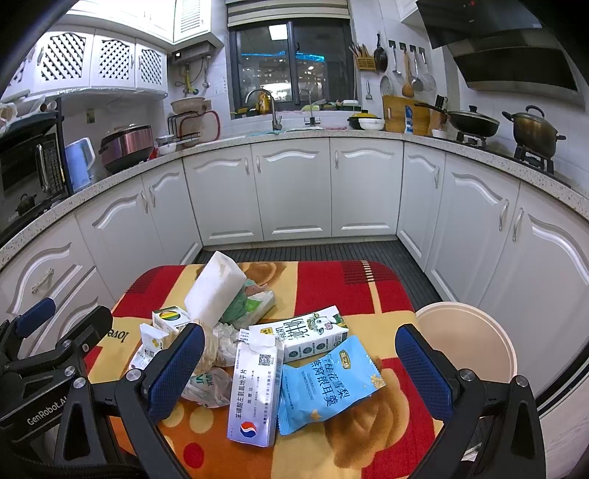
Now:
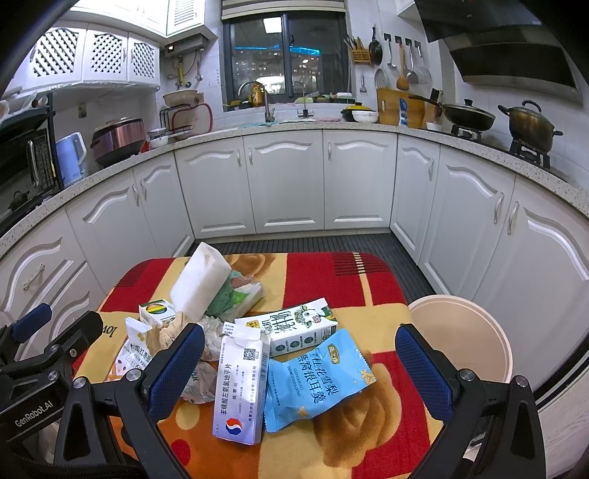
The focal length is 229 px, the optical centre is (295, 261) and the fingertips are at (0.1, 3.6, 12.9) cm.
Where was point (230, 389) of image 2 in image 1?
[246, 394]
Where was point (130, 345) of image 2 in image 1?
[144, 351]
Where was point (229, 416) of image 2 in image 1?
[243, 419]
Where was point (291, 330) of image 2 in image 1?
[304, 337]
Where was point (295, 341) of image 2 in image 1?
[308, 347]
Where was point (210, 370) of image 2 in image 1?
[224, 376]
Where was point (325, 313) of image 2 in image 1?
[336, 320]
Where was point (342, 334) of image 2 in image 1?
[353, 340]
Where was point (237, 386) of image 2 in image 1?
[252, 390]
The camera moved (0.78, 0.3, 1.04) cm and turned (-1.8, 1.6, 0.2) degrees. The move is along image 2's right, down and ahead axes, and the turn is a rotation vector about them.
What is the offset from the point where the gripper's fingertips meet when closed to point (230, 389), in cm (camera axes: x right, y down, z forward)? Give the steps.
Same point in image 1: (246, 394)
Lens distortion: too large to triangulate
Estimated depth ≈ 19.2 cm
Right of the camera ≈ -6.4 cm
Down from the camera ≈ 12.5 cm
From the fingertips = (right, down, depth) − fingertips = (-6.4, 12.5, 19.2) − (0.1, 3.6, 12.9) = (-6.5, 8.9, 6.3) cm
Is that point where the fingertips would close? no
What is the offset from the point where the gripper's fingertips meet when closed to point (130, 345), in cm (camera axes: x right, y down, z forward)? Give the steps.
Same point in image 1: (144, 351)
Lens distortion: too large to triangulate
Estimated depth ≈ 23.2 cm
Right of the camera ≈ -22.3 cm
Down from the camera ≈ 11.3 cm
From the fingertips = (right, down, depth) − fingertips = (-22.3, 11.3, 23.2) − (0.1, 3.6, 12.9) = (-22.4, 7.7, 10.3) cm
Is that point where the fingertips would close? no
